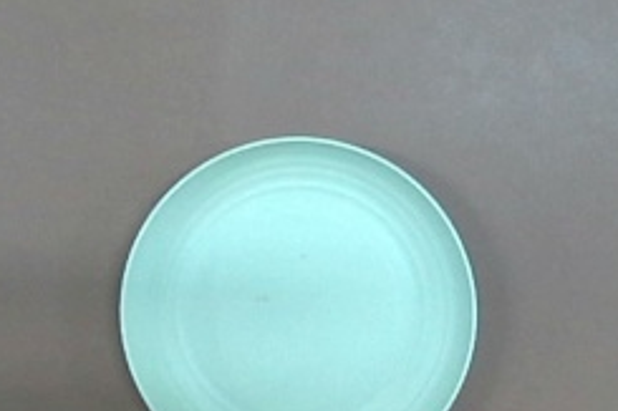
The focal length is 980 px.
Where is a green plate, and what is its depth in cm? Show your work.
Pixel: (298, 293)
Opposite edges: (122, 313), (475, 313)
Span in pixels = 475 − 122 = 353 px
True span ≈ 22.3 cm
Depth = focal length × true span ÷ span in pixels = 980 × 22.3 ÷ 353 = 61.9 cm
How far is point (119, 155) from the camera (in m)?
0.63
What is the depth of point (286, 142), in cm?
59.6
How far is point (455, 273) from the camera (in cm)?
61.0
